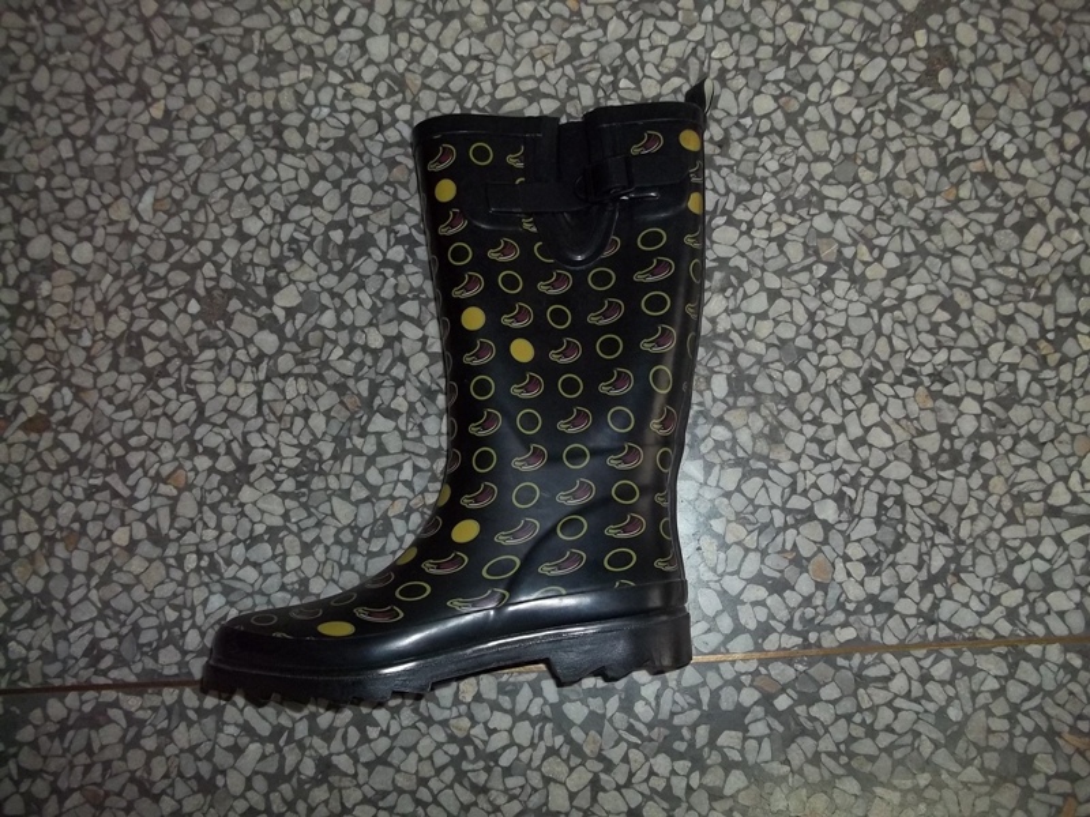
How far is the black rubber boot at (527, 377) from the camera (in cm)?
60.6
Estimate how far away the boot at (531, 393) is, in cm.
60.6
